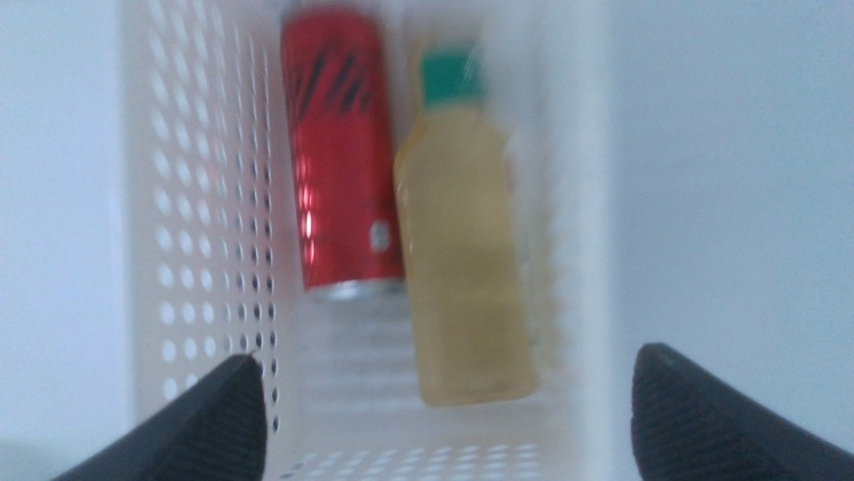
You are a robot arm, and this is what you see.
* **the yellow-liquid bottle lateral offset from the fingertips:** 0.013 meters right
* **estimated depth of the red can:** 0.287 meters
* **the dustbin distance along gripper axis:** 0.169 meters
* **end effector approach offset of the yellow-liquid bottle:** 0.149 meters
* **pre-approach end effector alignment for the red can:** 0.046 meters left and 0.001 meters up
